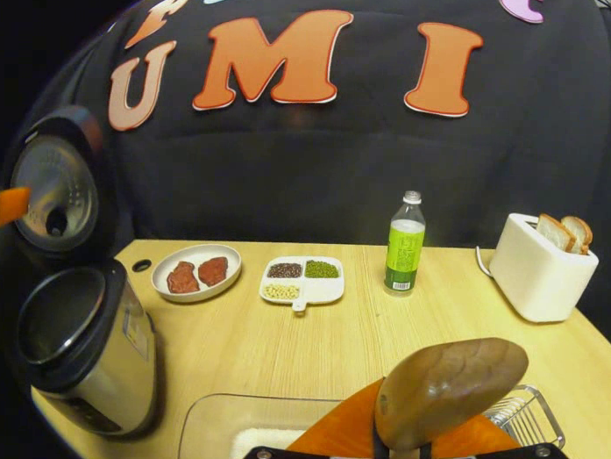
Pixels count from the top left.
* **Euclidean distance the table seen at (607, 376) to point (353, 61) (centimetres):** 87.2
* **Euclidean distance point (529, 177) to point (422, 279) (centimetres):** 45.4
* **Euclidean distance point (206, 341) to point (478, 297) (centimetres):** 49.9
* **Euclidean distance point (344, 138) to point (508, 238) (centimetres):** 44.5
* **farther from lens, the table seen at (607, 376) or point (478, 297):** point (478, 297)
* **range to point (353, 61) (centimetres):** 54.2
